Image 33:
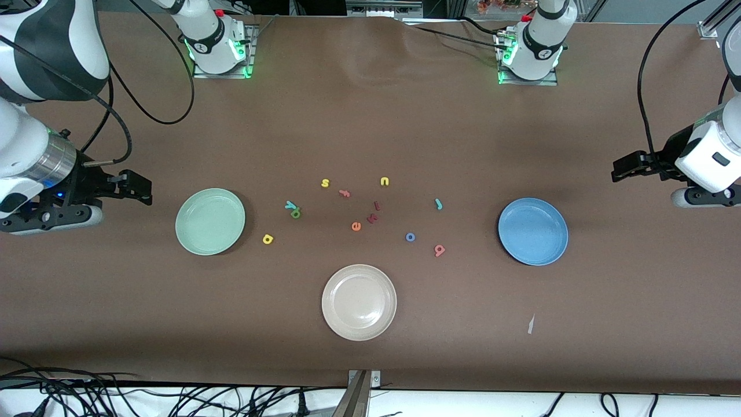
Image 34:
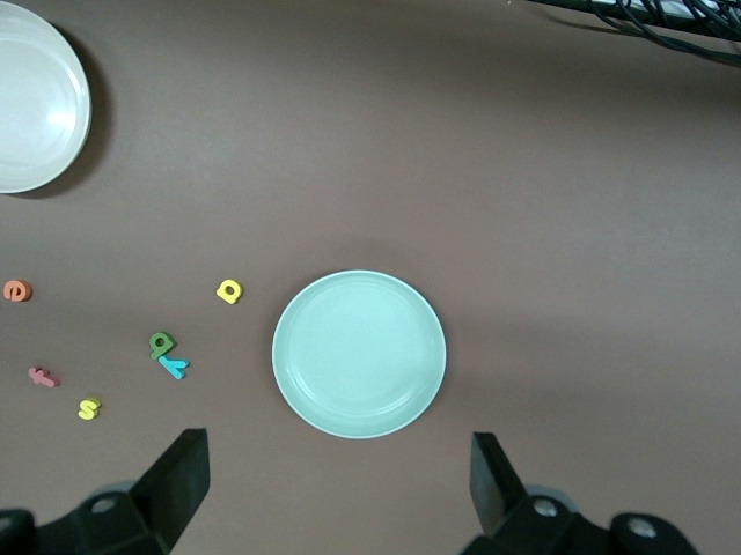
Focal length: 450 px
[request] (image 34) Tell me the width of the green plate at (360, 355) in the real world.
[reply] about 0.201 m
